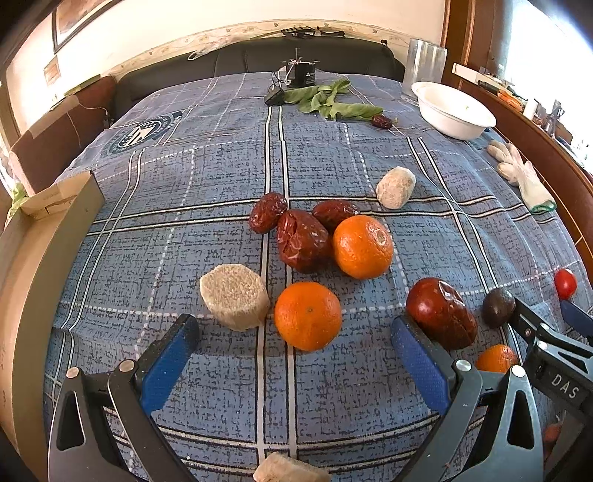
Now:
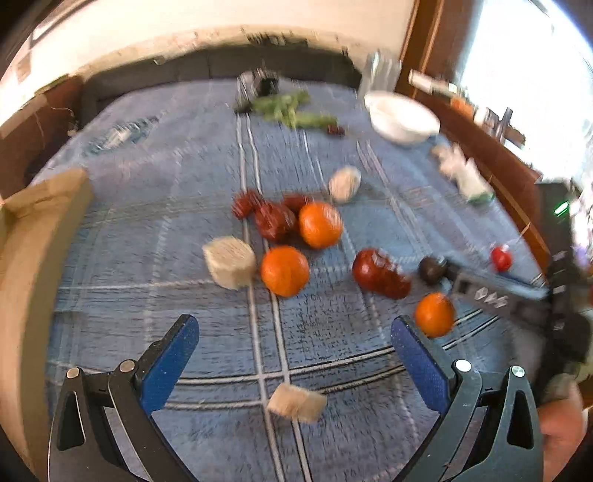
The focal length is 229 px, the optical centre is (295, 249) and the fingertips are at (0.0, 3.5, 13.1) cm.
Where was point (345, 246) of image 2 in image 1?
[394, 275]
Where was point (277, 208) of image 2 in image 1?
[304, 224]
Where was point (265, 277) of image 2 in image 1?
[279, 324]
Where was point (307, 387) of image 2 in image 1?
[318, 463]
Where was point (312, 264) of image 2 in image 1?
[347, 302]
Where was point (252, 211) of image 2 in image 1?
[273, 224]
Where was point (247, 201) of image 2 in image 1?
[267, 212]
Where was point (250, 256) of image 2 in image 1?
[260, 292]
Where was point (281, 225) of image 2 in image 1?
[306, 249]
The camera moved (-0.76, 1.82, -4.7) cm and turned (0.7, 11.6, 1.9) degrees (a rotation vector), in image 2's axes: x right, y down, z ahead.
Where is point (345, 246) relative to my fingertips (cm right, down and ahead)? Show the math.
In image 1: (394, 275)
Lens distortion: small
Corrected for the turn = (394, 275) rotated by (-0.7, -11.6, -1.9) degrees = (344, 274)
Parallax in y = 274 - 246 = 28 px
Pixels from centre = 274 - 249 = 25 px
Depth = (focal length × move down - pixels from centre × move ahead) / parallax = (229 × 1.82 - 25 × (-4.7)) / 28 = (416.78 - (-117.5)) / 28 = 534.28 / 28 = 19.1 cm
Right of the camera = (x - centre x) × depth / focal length = (345 - 295) × 19.1 / 229 = 4.2 cm
Down from the camera = (y - centre y) × depth / focal length = (246 - 249) × 19.1 / 229 = -0.3 cm
From the fingertips = (right, down, depth) - fingertips = (4.2, -0.3, 19.1) - (0.0, 3.5, 13.1) = (4.2, -3.8, 6.0) cm
Would closing now pinch that exact spot? no
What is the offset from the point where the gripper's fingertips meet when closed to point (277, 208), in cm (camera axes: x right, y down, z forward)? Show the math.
In image 1: (304, 224)
Lens distortion: small
Corrected for the turn = (304, 224) rotated by (-0.7, -11.6, -1.9) degrees = (257, 227)
Parallax in x = 257 - 277 = -20 px
Pixels from centre = 257 - 295 = -38 px
Depth = (focal length × move right - pixels from centre × move ahead) / parallax = (229 × (-0.76) - (-38) × (-4.7)) / (-20) = (-174.04 - 178.6) / (-20) = -352.64 / (-20) = 17.6 cm
Right of the camera = (x - centre x) × depth / focal length = (277 - 295) × 17.6 / 229 = -1.4 cm
Down from the camera = (y - centre y) × depth / focal length = (208 - 249) × 17.6 / 229 = -3.2 cm
From the fingertips = (right, down, depth) - fingertips = (-1.4, -3.2, 17.6) - (0.0, 3.5, 13.1) = (-1.4, -6.7, 4.5) cm
Would closing now pinch that exact spot? no
